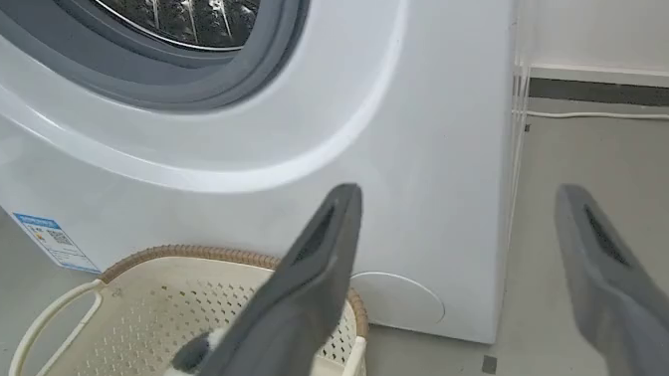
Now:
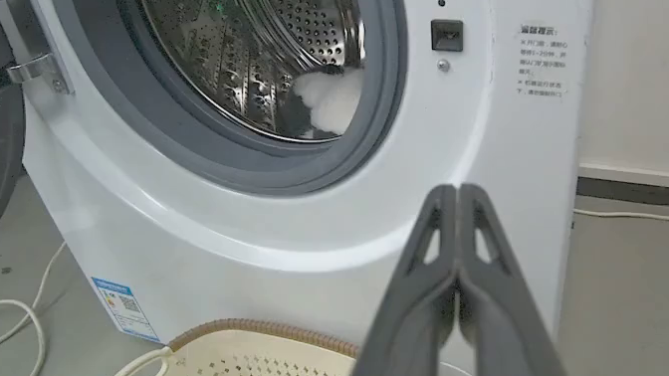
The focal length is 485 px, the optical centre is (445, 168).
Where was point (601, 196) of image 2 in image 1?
[558, 97]
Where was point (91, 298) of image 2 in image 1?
[21, 235]
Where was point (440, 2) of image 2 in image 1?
out of view
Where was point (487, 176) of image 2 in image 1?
[414, 78]
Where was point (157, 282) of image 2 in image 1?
[83, 214]
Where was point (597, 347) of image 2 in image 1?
[551, 248]
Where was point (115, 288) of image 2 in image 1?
[41, 223]
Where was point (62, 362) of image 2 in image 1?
[2, 302]
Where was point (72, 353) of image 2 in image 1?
[11, 292]
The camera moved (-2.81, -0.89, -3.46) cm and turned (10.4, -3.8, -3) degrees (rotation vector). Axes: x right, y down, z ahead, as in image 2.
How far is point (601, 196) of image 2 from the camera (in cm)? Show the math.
In image 1: (558, 97)
Lens distortion: small
Without the rotation = (558, 97) rotated by (-10.4, 3.8, 3) degrees = (593, 192)
Disparity in x = 593 − 601 = -8 px, too small to triangulate
Depth ≈ 93.9 cm
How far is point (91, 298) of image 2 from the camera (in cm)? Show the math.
In image 1: (21, 235)
Lens distortion: too large to triangulate
Depth ≈ 78.2 cm
